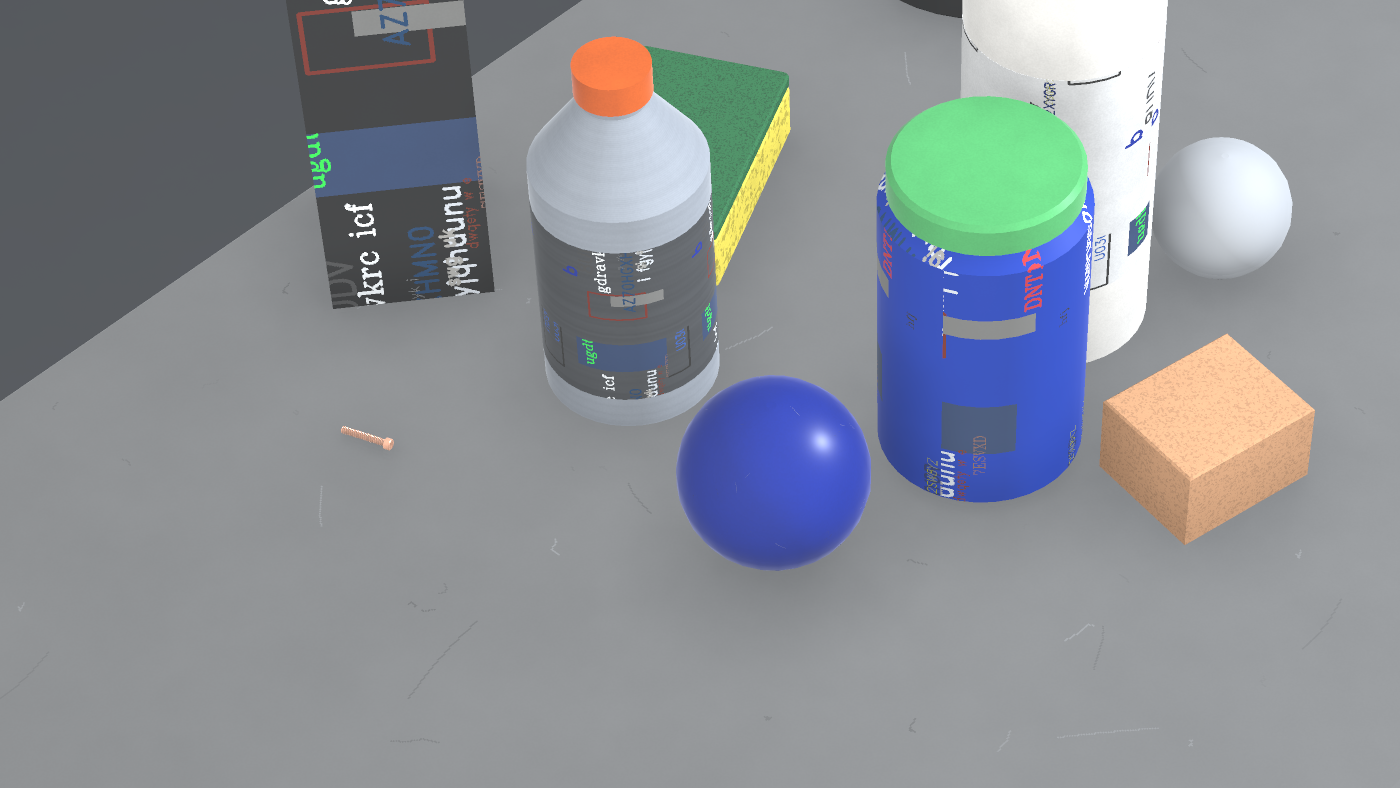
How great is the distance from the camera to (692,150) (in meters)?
1.380

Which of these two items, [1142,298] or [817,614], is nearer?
[817,614]

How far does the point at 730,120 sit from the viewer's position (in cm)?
151.8

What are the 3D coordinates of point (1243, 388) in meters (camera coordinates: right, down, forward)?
(0.206, -0.002, 1.395)

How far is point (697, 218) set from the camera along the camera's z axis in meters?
1.387

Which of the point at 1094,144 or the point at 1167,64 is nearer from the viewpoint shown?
the point at 1094,144

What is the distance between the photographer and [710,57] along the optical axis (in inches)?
62.82

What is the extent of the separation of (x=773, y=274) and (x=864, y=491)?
0.167m

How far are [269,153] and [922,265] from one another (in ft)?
4.561

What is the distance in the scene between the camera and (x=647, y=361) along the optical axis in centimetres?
142.0

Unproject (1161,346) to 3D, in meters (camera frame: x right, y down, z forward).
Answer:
(0.183, -0.019, 1.464)

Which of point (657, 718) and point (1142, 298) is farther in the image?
point (1142, 298)

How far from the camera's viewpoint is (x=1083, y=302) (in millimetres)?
1357

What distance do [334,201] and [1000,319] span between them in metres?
0.285

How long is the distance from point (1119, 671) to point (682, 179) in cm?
24.3

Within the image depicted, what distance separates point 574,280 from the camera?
1394 mm

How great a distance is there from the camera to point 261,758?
133.6cm
